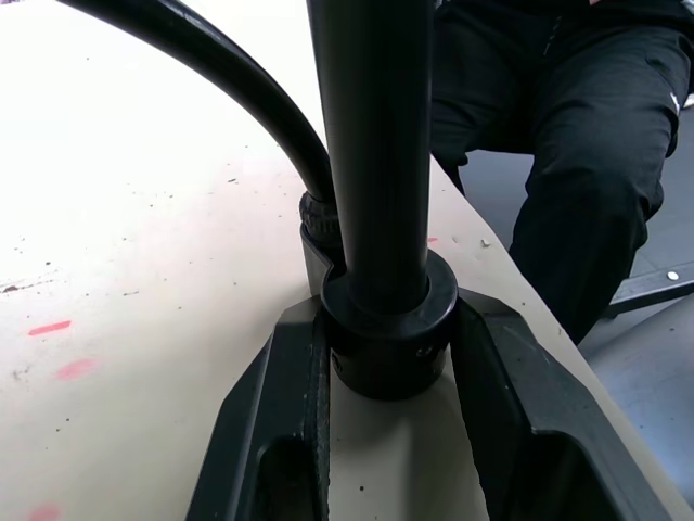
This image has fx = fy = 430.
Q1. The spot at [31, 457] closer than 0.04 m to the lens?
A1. No

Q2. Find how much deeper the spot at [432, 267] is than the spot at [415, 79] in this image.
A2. 0.034 m

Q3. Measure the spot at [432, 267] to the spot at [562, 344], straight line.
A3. 0.044 m

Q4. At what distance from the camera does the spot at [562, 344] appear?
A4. 0.105 m

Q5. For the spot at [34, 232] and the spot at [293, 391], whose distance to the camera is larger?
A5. The spot at [34, 232]

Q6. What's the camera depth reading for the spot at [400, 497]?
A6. 0.084 m

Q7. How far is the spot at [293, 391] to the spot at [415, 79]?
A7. 0.047 m

